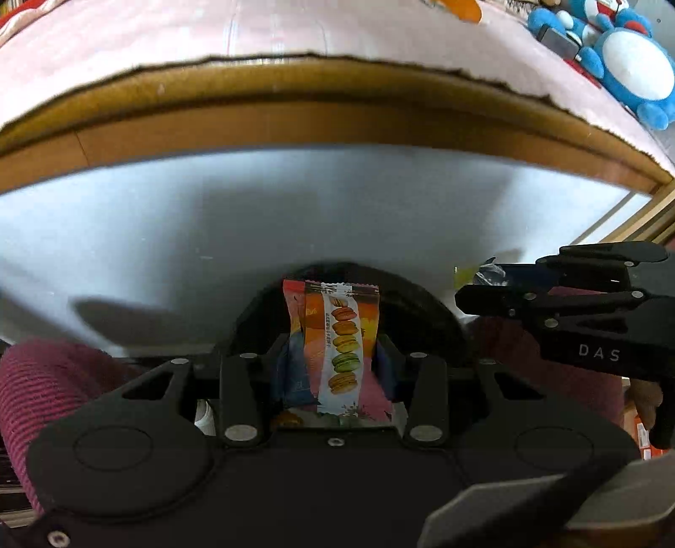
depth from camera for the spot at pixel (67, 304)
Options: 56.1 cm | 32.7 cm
32.7 cm
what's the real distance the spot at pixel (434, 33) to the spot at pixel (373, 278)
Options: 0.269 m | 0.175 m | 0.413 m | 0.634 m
0.269 m
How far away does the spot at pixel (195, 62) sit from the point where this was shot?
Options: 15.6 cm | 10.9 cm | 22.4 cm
10.9 cm
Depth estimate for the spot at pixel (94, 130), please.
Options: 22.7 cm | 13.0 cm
13.0 cm
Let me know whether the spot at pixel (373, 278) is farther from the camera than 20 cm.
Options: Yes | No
Yes
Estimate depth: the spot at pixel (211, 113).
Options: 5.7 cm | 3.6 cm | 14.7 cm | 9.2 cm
14.7 cm
